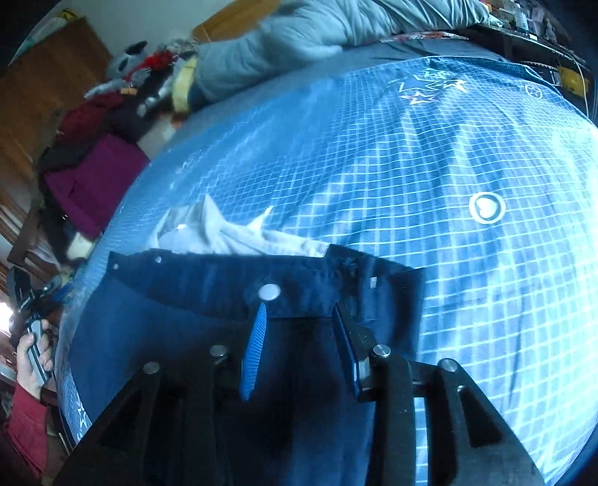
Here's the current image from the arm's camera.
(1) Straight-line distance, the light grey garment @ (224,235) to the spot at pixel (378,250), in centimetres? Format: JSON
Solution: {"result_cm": 17.5}
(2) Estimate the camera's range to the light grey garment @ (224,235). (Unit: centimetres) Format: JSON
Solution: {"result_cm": 26.6}
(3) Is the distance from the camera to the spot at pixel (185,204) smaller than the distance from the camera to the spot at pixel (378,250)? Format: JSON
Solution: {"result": false}
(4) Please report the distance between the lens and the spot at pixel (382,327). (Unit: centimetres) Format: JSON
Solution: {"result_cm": 13.8}
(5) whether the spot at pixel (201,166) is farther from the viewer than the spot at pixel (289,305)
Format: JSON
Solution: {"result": true}
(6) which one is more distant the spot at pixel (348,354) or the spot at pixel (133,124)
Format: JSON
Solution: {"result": "spot at pixel (133,124)"}
